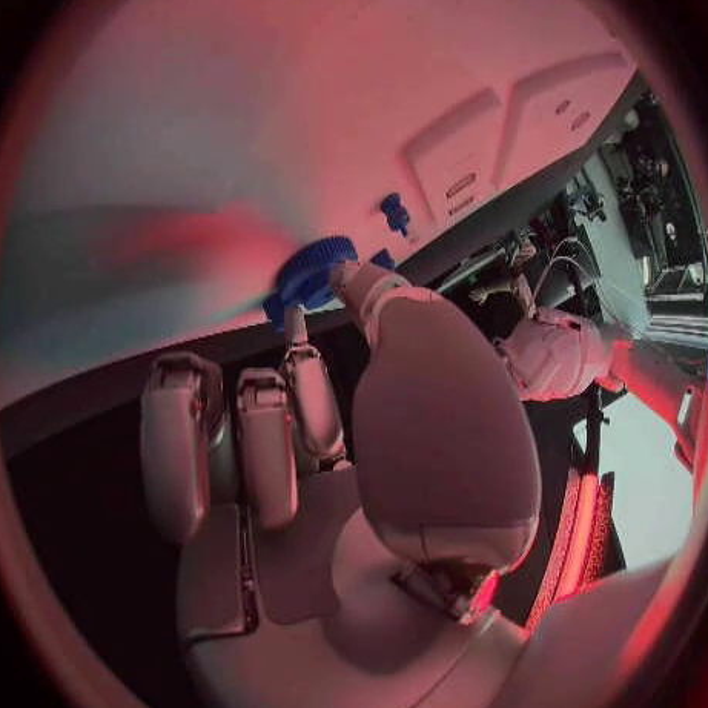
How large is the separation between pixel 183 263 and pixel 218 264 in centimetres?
1.9

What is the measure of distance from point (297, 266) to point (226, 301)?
1.98 inches

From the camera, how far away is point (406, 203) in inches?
4.91

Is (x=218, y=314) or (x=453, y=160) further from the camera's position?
(x=218, y=314)

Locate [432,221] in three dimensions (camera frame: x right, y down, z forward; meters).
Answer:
(0.074, -0.100, 0.174)

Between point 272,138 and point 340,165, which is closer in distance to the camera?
point 272,138

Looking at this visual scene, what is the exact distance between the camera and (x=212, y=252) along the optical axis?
0.07 meters

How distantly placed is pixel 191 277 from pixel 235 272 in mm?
25

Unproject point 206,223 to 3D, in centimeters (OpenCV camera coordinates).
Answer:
(-5.5, -3.9, 6.0)

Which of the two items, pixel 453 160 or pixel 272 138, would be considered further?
pixel 453 160

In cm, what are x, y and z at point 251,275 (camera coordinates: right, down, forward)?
(-6.0, -3.7, 11.0)

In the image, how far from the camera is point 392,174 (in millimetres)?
91

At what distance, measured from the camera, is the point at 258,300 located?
0.14m

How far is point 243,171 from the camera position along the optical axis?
0.05m

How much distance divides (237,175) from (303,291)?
0.08 meters

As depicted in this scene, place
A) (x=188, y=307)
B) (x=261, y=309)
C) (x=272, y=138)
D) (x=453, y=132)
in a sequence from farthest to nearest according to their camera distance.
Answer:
(x=261, y=309), (x=188, y=307), (x=453, y=132), (x=272, y=138)

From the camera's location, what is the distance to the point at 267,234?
0.09 m

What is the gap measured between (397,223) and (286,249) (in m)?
0.07

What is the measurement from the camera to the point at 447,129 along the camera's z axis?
67mm

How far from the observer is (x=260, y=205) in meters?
0.07

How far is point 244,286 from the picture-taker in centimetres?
11.6

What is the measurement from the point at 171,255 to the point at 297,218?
0.06 meters

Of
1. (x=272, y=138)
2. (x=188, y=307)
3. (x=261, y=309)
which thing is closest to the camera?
(x=272, y=138)
